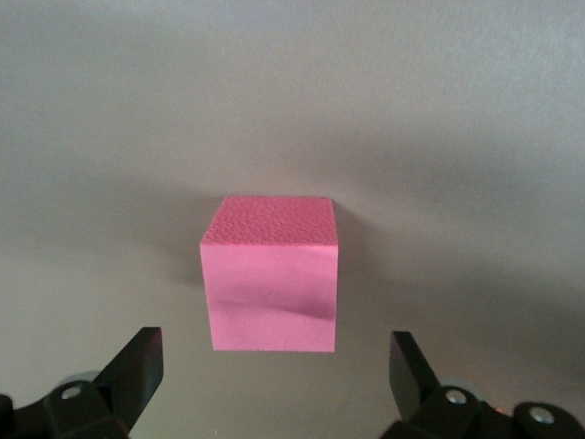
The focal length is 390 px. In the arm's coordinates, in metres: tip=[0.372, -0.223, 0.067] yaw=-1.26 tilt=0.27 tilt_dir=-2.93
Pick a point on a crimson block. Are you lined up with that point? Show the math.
Crimson block: pixel (270, 274)
Spot straight below the gripper: (279, 323)
Offset right in the image ~ -0.003 m
Offset up in the image ~ 0.026 m
Image right, in the arm's axes = (cos(yaw), sin(yaw)) = (cos(-1.26), sin(-1.26)) = (0.306, -0.952)
Image up, in the arm's axes = (-sin(yaw), cos(yaw)) = (0.952, 0.306)
Move = offset right * image right + offset up * image up = -0.003 * (0.306, -0.952) + 0.026 * (0.952, 0.306) = (0.024, 0.011) m
Goal = tip + move = (0.372, -0.223) + (0.024, 0.011) = (0.396, -0.212) m
Distance to move = sqrt(0.024**2 + 0.011**2) = 0.026 m
Lined up (within 0.02 m)? 0.026 >= 0.02, so no
